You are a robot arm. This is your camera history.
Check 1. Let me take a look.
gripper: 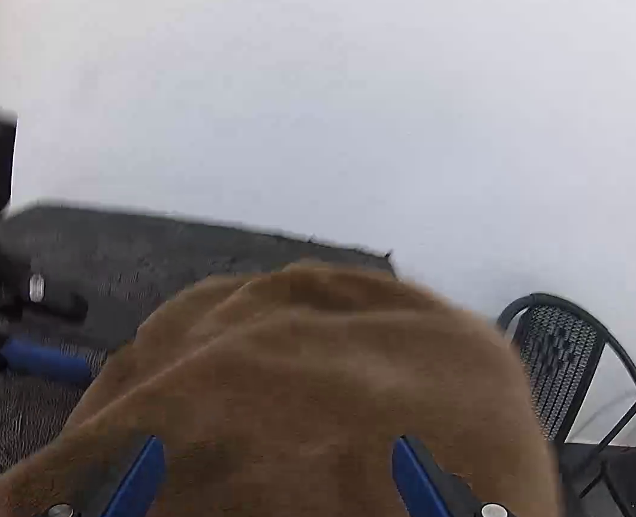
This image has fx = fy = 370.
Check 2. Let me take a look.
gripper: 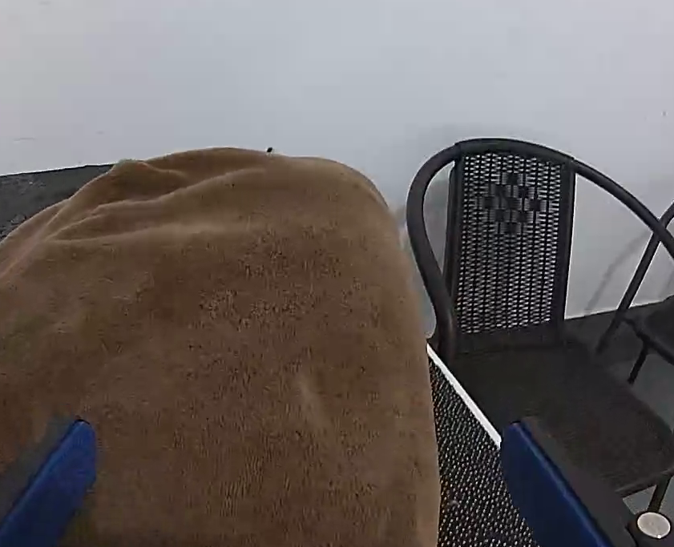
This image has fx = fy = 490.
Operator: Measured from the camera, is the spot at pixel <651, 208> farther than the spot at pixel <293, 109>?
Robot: yes
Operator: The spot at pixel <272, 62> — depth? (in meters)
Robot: 0.696
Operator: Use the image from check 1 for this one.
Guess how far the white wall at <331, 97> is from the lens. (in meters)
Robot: 0.608
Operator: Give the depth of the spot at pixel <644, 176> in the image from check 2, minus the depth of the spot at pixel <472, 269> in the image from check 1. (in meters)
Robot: 0.216
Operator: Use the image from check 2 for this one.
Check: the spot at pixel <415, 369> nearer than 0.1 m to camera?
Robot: no
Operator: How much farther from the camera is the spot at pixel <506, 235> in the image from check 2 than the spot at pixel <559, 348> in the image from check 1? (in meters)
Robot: 0.164
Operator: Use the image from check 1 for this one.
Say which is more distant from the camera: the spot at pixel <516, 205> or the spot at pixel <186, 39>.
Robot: spot at pixel <516, 205>
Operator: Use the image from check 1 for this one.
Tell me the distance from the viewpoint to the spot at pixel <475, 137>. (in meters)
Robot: 0.636
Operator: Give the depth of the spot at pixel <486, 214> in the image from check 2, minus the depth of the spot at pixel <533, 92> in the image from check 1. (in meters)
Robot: 0.228
